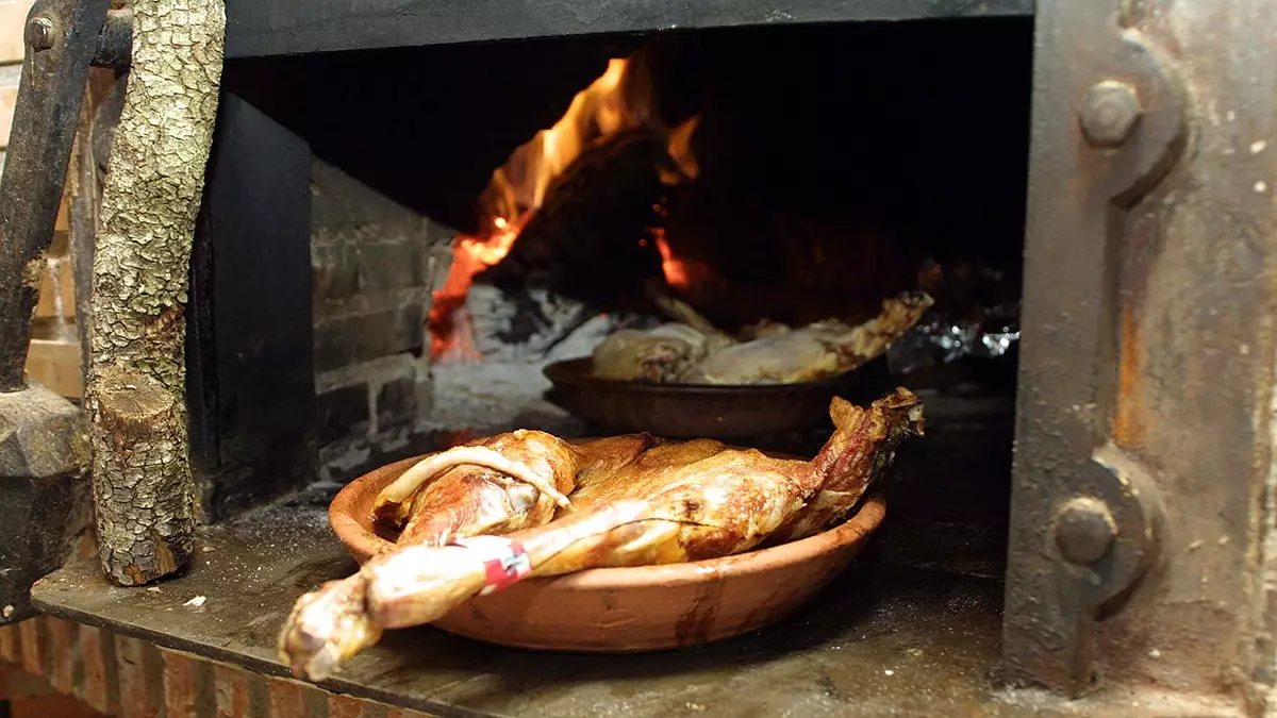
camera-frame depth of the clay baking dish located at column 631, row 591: 100.9cm.
